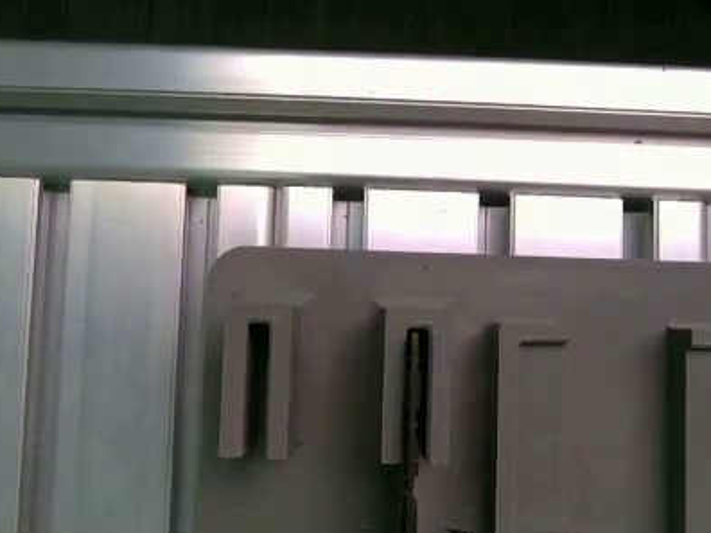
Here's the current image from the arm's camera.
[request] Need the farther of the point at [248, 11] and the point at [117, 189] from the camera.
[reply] The point at [248, 11]
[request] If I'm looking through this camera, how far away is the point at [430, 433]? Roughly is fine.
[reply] 16 centimeters
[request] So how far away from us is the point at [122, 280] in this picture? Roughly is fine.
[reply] 19 centimeters
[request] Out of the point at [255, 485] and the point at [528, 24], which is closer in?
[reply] The point at [255, 485]
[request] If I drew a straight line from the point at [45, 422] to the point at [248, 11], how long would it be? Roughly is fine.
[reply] 93 centimeters
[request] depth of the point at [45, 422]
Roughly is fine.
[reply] 19 centimeters
